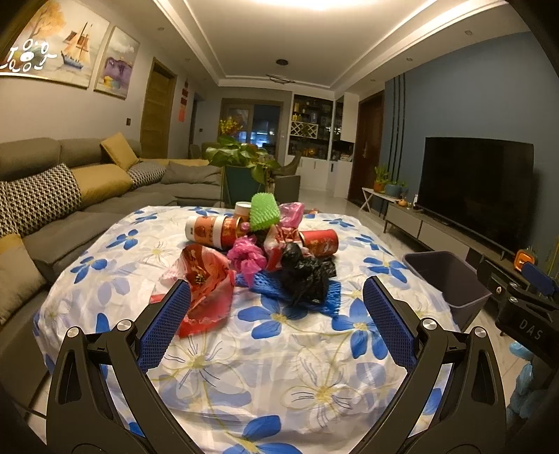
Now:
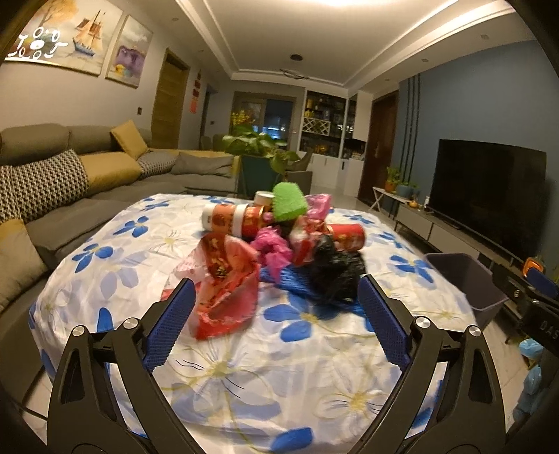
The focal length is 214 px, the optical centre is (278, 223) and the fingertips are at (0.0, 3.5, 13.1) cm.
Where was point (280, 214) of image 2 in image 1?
[256, 224]
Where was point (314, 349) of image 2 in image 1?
[282, 345]
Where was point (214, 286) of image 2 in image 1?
[193, 291]
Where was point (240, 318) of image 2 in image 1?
[216, 318]
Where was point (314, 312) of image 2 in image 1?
[284, 312]
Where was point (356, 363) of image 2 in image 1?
[322, 358]
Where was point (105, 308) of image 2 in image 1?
[102, 313]
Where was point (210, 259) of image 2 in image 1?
[190, 268]
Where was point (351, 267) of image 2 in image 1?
[318, 271]
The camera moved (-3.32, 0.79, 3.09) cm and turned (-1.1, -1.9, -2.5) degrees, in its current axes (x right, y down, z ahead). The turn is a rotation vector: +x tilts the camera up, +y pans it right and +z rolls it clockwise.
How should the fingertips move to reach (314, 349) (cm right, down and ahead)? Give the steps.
In image 1: (282, 345)
Lens distortion: too large to triangulate
Depth ≈ 19.7 cm
Right of the camera ≈ 3.9 cm
Down from the camera ≈ 13.4 cm
Offset = (right, down, depth) - fingertips = (3.9, 13.4, 19.7) - (0.0, 3.5, 13.1) = (3.9, 9.9, 6.6) cm
Would closing now pinch that exact spot? no
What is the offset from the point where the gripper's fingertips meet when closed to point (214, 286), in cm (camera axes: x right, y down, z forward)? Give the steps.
In image 1: (193, 291)
Lens distortion: too large to triangulate
Depth ≈ 22.6 cm
Right of the camera ≈ -7.2 cm
Down from the camera ≈ 7.1 cm
Offset = (right, down, depth) - fingertips = (-7.2, 7.1, 22.6) - (0.0, 3.5, 13.1) = (-7.2, 3.6, 9.5) cm
Would closing now pinch that exact spot? no
